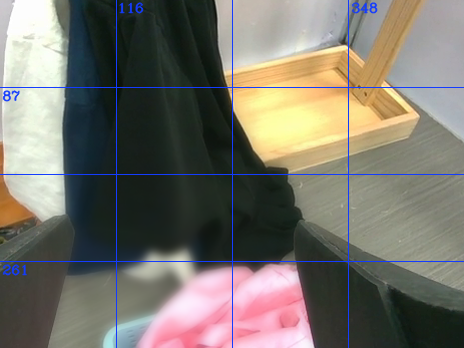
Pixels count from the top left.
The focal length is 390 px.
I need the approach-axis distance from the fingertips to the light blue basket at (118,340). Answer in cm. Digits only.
5.6
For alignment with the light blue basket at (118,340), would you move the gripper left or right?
left
